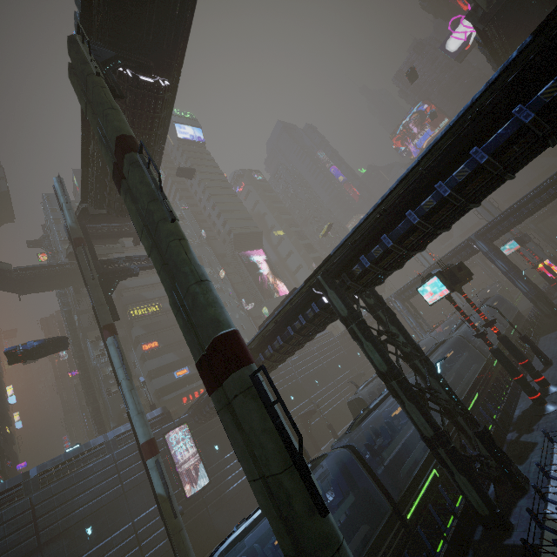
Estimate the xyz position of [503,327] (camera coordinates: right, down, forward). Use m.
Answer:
(22.63, 4.95, 28.02)

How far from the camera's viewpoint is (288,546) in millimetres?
6859

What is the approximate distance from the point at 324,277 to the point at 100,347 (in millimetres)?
41274

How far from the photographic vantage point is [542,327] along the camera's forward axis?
1148 inches

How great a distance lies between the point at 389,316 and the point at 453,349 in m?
12.4

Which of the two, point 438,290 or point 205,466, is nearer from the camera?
point 438,290

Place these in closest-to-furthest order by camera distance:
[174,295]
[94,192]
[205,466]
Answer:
[174,295] < [94,192] < [205,466]

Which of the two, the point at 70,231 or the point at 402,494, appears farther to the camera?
the point at 70,231

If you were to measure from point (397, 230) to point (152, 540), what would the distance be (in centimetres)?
3260

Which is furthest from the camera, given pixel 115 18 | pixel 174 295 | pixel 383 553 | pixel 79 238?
pixel 79 238

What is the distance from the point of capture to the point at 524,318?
32.6 meters

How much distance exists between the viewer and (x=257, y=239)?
72250 mm

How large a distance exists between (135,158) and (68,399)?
262 ft

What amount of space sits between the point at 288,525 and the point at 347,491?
24.9 feet

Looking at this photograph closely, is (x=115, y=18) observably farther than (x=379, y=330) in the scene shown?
Yes

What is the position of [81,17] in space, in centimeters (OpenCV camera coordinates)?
(-1080, -1428, 1526)

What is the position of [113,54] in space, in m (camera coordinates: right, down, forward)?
(-9.27, -12.59, 15.65)

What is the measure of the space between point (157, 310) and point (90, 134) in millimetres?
32635

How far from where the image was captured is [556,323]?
1110 inches

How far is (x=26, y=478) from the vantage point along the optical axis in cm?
2381

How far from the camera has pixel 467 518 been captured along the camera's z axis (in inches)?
440

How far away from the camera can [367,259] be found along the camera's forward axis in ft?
40.2

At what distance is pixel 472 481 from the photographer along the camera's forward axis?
10.7m
